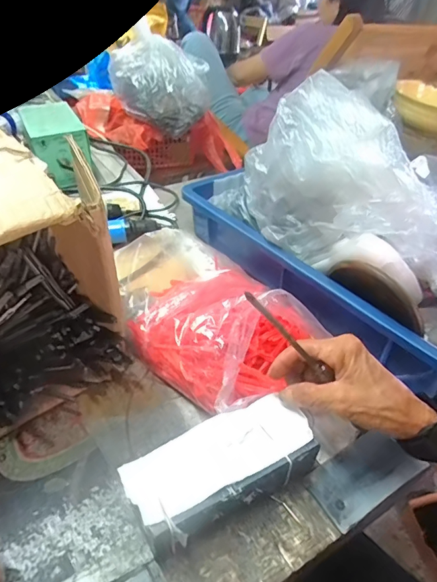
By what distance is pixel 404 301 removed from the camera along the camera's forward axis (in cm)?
38.6

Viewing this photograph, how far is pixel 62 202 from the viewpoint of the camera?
11.53 inches

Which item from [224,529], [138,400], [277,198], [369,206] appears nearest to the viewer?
[224,529]

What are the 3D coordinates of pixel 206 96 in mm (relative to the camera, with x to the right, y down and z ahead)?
(-27, -434, 937)

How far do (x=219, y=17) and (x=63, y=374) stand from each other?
6.274ft

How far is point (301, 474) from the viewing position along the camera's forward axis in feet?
1.216

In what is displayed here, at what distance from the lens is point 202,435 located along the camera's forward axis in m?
0.347

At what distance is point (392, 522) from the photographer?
3.151 feet

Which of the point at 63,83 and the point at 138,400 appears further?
the point at 63,83

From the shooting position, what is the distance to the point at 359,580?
420mm

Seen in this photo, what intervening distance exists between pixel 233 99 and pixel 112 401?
1.280 metres

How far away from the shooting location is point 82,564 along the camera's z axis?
1.022 ft

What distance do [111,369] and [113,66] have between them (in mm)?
734

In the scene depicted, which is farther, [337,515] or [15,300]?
[15,300]

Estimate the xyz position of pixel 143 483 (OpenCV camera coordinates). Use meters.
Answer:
(-0.056, 0.144, 0.315)

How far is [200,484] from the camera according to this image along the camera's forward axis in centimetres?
31.8

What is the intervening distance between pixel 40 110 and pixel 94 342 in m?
0.528

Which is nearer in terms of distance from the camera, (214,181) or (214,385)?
(214,385)

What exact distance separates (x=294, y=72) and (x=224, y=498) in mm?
1264

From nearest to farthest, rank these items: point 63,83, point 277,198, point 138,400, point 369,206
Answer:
point 369,206, point 138,400, point 277,198, point 63,83

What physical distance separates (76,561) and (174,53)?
0.896m

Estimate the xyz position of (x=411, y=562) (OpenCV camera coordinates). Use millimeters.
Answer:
(425, 598, 924)

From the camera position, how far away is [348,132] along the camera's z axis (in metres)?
0.412
